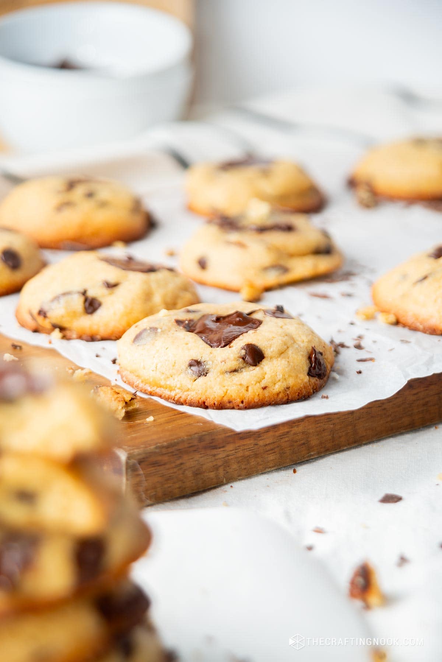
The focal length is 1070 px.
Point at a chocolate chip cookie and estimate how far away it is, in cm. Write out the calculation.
Pixel: (225, 356)
Opposite edges: (118, 352), (333, 360)
Size in the image = √((333 − 118)² + (360 − 352)²) = 215 px
True size ≈ 7.5 cm
Depth = focal length × true size / size in the image = 1070 × 7.5 / 215 = 37.3 cm
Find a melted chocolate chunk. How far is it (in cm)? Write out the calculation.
Pixel: (220, 327)
Opposite edges: (178, 326), (262, 323)
Size in the image = √((262 − 178)² + (326 − 323)²) = 84 px
True size ≈ 3.0 cm
Depth = focal length × true size / size in the image = 1070 × 3.0 / 84 = 38.2 cm
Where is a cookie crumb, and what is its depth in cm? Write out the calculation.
Pixel: (366, 586)
Opposite edges: (358, 566), (374, 606)
Size in the image = √((374 − 358)² + (606 − 566)²) = 43 px
True size ≈ 1.2 cm
Depth = focal length × true size / size in the image = 1070 × 1.2 / 43 = 29.9 cm
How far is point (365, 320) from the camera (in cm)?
42.2
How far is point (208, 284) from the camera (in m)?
0.46
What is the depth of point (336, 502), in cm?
34.5
